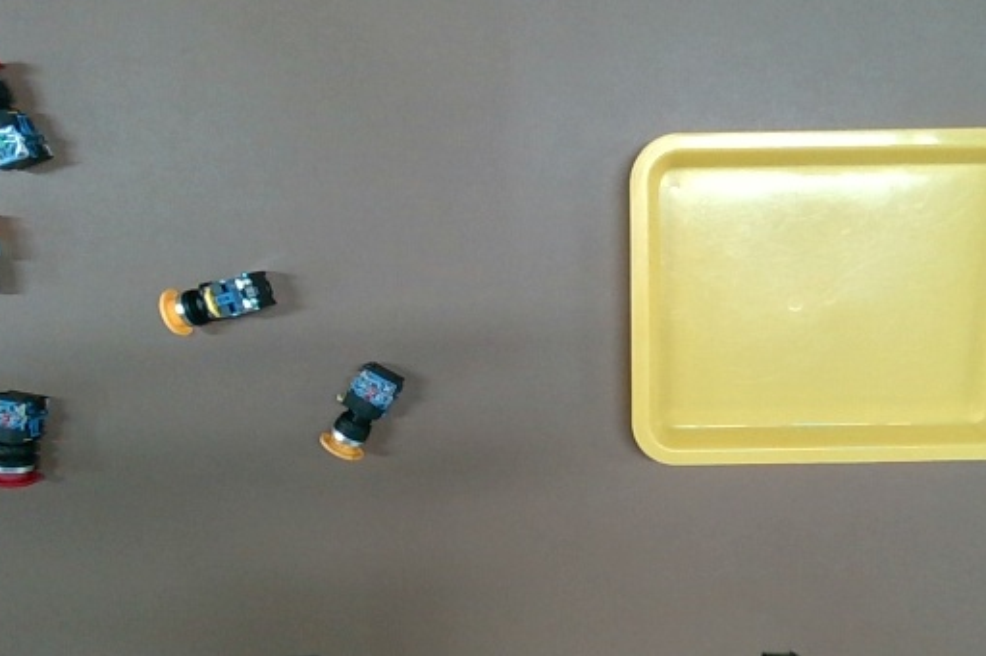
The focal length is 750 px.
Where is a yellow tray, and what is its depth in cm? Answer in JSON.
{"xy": [842, 287], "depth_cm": 61.9}
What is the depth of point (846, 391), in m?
0.639
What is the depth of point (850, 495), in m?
0.660
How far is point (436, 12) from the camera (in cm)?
57.1
